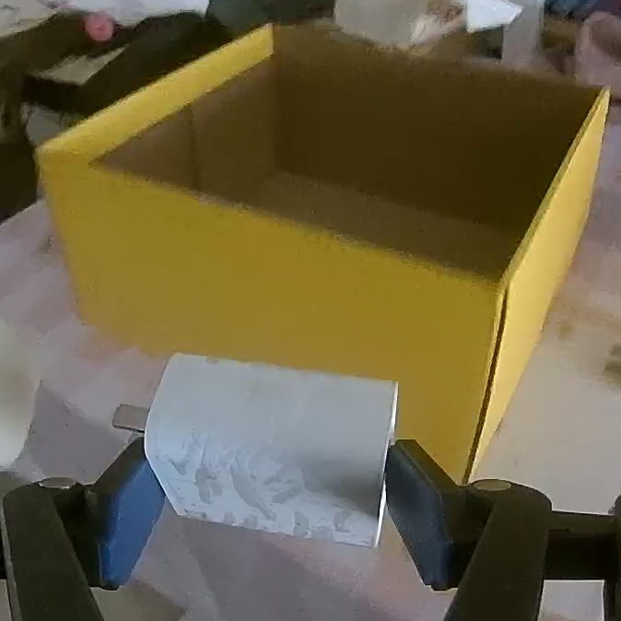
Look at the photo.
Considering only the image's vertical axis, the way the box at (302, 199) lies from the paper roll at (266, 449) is up.
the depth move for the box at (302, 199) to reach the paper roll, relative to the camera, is closer
